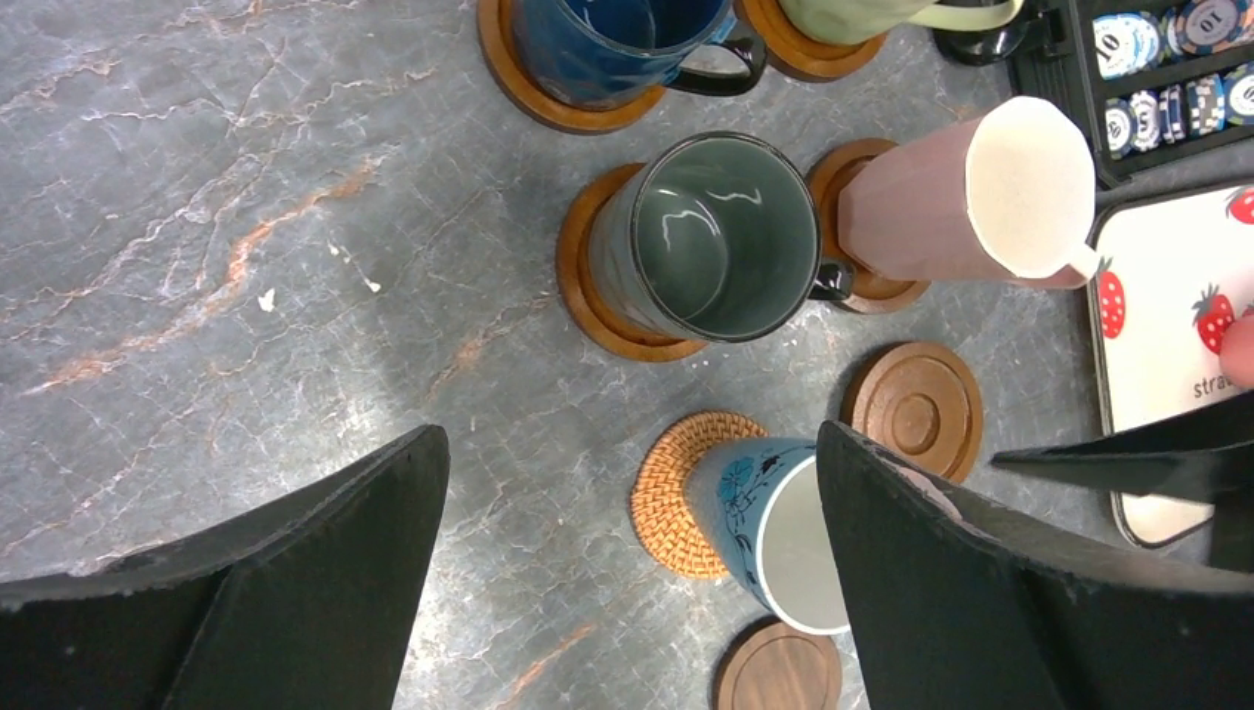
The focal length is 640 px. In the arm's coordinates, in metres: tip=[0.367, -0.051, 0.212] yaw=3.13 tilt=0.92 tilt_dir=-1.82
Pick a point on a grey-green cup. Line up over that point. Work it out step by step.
Grey-green cup: at (707, 266)
Where the gripper would land: (519, 392)
Offset right in the image: about 0.102 m
Offset up in the image: about 0.069 m
Image right, in the arm's axes = (cos(yaw), sin(yaw)) = (cos(3.13), sin(3.13)) = (-1.000, 0.012)
Image up, in the arm's axes = (-sin(yaw), cos(yaw)) = (-0.012, -1.000)
Move = offset right * image right + offset up * image up = 0.102 * (-1.000, 0.012) + 0.069 * (-0.012, -1.000) = (-0.103, -0.068) m
Target = tip + move = (0.367, -0.051) + (-0.103, -0.068) = (0.264, -0.119) m
Length of the move = sqrt((-0.103)^2 + (-0.068)^2) = 0.123 m
Lined up already (within 0.02 m)? 0.123 >= 0.02, so no
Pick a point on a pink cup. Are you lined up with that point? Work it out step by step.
Pink cup: at (969, 206)
Where the gripper would land: (519, 392)
Offset right in the image: about 0.182 m
Offset up in the image: about 0.085 m
Image right, in the arm's axes = (cos(yaw), sin(yaw)) = (cos(3.13), sin(3.13)) = (-1.000, 0.012)
Image up, in the arm's axes = (-sin(yaw), cos(yaw)) = (-0.012, -1.000)
Move = offset right * image right + offset up * image up = 0.182 * (-1.000, 0.012) + 0.085 * (-0.012, -1.000) = (-0.183, -0.083) m
Target = tip + move = (0.367, -0.051) + (-0.183, -0.083) = (0.184, -0.134) m
Length of the move = sqrt((-0.183)^2 + (-0.083)^2) = 0.201 m
Lined up (within 0.02 m)? 0.201 >= 0.02, so no
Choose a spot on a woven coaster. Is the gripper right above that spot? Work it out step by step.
Woven coaster: at (667, 533)
Where the gripper would land: (519, 392)
Offset right in the image: about 0.085 m
Offset up in the image: about -0.083 m
Image right, in the arm's axes = (cos(yaw), sin(yaw)) = (cos(3.13), sin(3.13)) = (-1.000, 0.012)
Image up, in the arm's axes = (-sin(yaw), cos(yaw)) = (-0.012, -1.000)
Move = offset right * image right + offset up * image up = 0.085 * (-1.000, 0.012) + (-0.083) * (-0.012, -1.000) = (-0.084, 0.084) m
Target = tip + move = (0.367, -0.051) + (-0.084, 0.084) = (0.283, 0.033) m
Length of the move = sqrt((-0.084)^2 + 0.084^2) = 0.119 m
Lined up (within 0.02 m)? 0.119 >= 0.02, so no
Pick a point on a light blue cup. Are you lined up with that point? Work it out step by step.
Light blue cup: at (750, 488)
Where the gripper would land: (519, 392)
Offset right in the image: about 0.088 m
Offset up in the image: about -0.039 m
Image right, in the arm's axes = (cos(yaw), sin(yaw)) = (cos(3.13), sin(3.13)) = (-1.000, 0.012)
Image up, in the arm's axes = (-sin(yaw), cos(yaw)) = (-0.012, -1.000)
Move = offset right * image right + offset up * image up = 0.088 * (-1.000, 0.012) + (-0.039) * (-0.012, -1.000) = (-0.088, 0.040) m
Target = tip + move = (0.367, -0.051) + (-0.088, 0.040) = (0.279, -0.011) m
Length of the move = sqrt((-0.088)^2 + 0.040^2) = 0.097 m
Lined up (within 0.02 m)? 0.097 >= 0.02, so no
